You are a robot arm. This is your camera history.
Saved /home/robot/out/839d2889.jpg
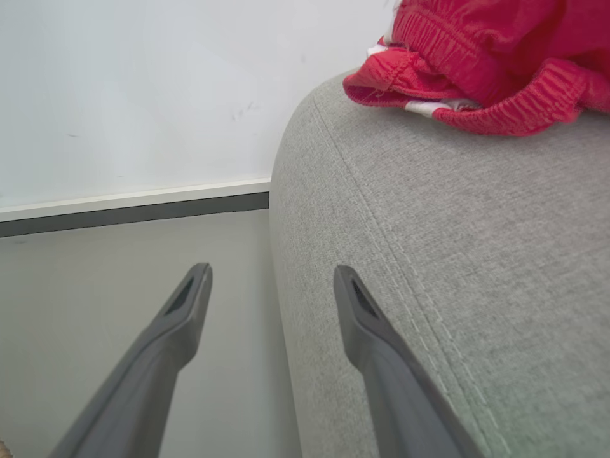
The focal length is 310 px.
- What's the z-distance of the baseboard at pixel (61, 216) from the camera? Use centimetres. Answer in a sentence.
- It's about 57.5 centimeters away.
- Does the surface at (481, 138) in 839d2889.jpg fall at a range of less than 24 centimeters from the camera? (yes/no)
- Yes.
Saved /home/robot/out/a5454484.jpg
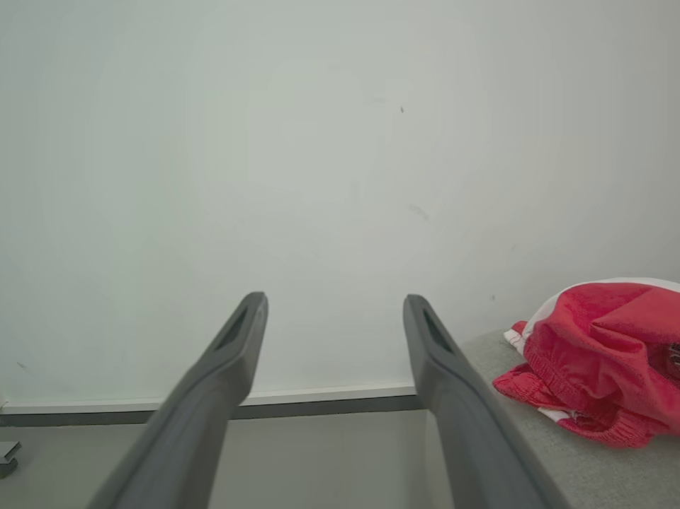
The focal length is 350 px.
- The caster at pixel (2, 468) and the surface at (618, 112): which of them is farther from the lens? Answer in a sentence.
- The caster at pixel (2, 468) is deeper.
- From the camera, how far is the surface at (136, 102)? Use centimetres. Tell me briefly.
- About 56.0 centimeters.
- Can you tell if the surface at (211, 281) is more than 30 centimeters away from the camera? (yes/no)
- Yes.
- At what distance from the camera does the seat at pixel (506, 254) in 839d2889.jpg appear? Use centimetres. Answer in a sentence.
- I'd say 11.5 centimeters.
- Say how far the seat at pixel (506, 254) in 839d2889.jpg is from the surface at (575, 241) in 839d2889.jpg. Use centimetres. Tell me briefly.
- About 2.2 centimeters apart.
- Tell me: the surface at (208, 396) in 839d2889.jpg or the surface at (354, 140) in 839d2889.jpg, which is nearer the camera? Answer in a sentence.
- That would be the surface at (354, 140) in 839d2889.jpg.
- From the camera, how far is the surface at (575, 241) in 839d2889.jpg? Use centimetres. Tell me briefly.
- Estimated at 11.1 centimeters.
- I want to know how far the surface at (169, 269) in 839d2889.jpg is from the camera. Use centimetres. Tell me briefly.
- Roughly 53.0 centimeters from the viewpoint.
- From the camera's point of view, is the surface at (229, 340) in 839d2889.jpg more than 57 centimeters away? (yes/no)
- No.
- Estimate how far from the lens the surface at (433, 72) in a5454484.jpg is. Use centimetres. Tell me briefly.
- Estimated at 52.7 centimeters.
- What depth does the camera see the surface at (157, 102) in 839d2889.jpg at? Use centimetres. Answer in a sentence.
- I'd say 48.7 centimeters.
